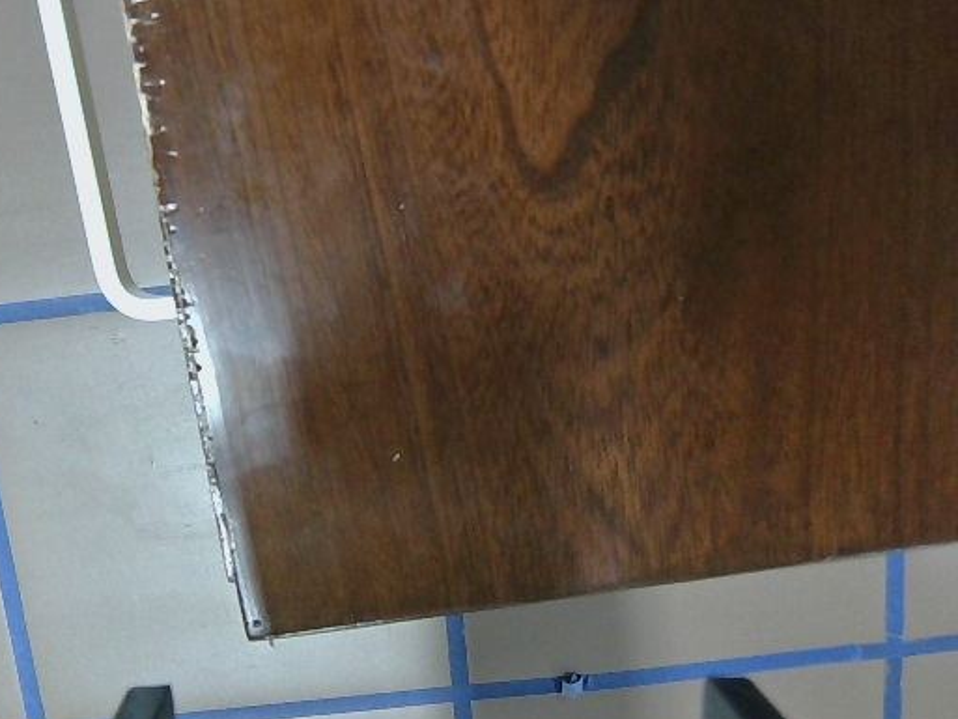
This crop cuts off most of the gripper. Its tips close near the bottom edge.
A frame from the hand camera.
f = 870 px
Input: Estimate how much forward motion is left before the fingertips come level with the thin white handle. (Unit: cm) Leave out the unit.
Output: 13.2
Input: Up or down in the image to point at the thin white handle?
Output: up
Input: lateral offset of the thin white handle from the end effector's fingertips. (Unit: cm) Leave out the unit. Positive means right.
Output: -9.6
